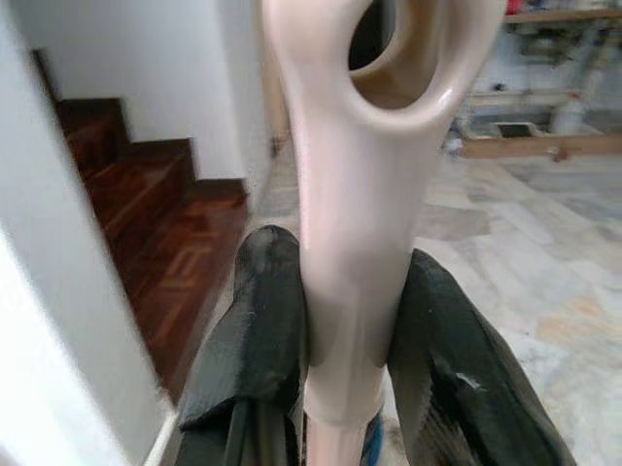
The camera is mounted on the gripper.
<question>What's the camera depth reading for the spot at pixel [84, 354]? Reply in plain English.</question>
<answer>Its depth is about 0.595 meters.</answer>
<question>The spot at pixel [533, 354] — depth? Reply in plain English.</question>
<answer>About 1.004 meters.</answer>
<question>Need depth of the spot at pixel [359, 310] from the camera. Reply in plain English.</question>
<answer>About 0.073 meters from the camera.</answer>
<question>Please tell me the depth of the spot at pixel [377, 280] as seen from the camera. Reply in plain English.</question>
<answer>Approximately 0.070 meters.</answer>
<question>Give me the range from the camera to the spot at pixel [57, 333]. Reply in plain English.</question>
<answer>0.544 meters from the camera.</answer>
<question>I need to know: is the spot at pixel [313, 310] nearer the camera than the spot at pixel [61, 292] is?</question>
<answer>yes</answer>
